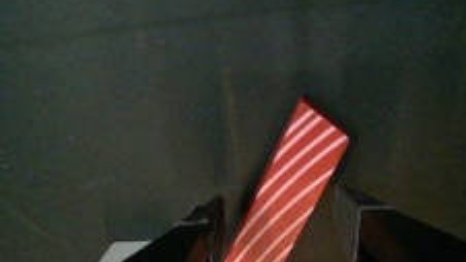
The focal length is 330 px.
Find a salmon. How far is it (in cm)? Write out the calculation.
Position in the image: (287, 197)
Edges: (258, 186), (309, 212)
Size in pixels = √((309 − 258)² + (212 − 186)²) = 57 px
Physical size ≈ 2.4 cm
Distance = focal length × physical size ÷ size in pixels = 330 × 2.4 ÷ 57 = 13.9 cm
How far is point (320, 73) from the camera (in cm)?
13.1
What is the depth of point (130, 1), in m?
0.130
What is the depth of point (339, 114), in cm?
13.5
